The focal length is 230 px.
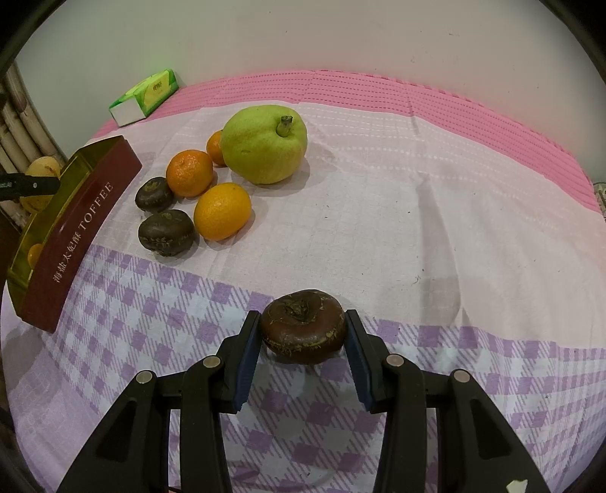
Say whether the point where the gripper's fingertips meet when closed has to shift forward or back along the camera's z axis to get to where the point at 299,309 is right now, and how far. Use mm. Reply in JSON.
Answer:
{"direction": "back", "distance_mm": 24}

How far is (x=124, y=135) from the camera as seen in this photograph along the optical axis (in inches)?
11.53

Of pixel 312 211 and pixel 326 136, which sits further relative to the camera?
pixel 326 136

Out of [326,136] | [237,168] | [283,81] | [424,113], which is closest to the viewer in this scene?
[237,168]

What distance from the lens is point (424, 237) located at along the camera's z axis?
14.3 centimetres

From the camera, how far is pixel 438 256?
13.3cm

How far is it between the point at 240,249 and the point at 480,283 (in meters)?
0.16

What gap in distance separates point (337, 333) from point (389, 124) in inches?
8.93

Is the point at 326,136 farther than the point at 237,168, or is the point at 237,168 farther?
the point at 326,136

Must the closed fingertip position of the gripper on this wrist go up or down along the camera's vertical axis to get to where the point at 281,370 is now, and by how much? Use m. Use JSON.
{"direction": "down", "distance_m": 0.024}

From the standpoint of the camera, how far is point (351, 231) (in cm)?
15.0

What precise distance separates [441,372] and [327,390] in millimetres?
65

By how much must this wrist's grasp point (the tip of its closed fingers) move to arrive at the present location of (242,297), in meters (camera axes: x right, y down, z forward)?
(-0.035, -0.013, 0.005)

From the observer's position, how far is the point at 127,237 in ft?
0.55

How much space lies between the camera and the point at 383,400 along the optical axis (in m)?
0.06

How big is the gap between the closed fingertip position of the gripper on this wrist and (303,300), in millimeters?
26

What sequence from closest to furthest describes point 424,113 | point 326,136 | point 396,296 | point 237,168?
point 396,296 → point 237,168 → point 326,136 → point 424,113

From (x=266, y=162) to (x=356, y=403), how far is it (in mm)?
150

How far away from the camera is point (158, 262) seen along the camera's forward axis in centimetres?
15.0

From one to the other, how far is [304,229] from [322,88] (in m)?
0.25

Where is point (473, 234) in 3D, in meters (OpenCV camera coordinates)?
(0.126, -0.016, 0.137)

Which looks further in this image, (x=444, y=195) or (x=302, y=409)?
(x=444, y=195)

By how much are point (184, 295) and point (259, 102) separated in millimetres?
259

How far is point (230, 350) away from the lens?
85 millimetres

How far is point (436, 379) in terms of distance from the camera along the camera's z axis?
2.64 inches

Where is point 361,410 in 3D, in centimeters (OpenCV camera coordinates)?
(3.1, 7.9, 9.9)

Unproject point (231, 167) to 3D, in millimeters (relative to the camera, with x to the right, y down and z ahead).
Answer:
(-49, -64, 153)
